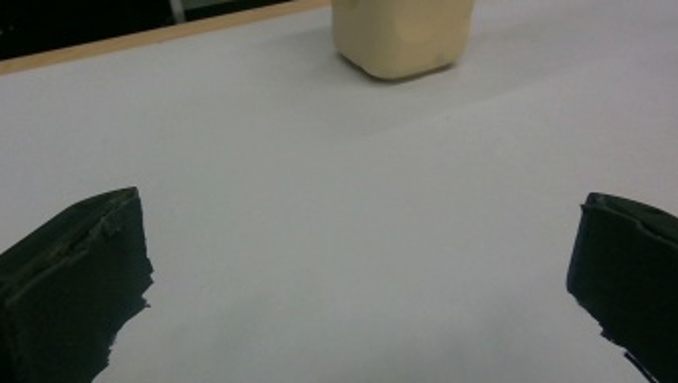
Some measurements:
Q1. between the spot at (456, 316) and the spot at (677, 358) which is further from camera
A1. the spot at (456, 316)

Q2. between the spot at (460, 286) and the spot at (464, 366) which is further from camera
A2. the spot at (460, 286)

Q3. between the spot at (106, 181) and the spot at (336, 92) which is further from camera
A3. the spot at (336, 92)

Q4. How much distance separates the camera from the spot at (575, 155)? No need to be exact.
A4. 24 cm

Q5. I want to know how far the spot at (106, 181) is from the spot at (456, 316). No need to be exact.
A5. 20 cm

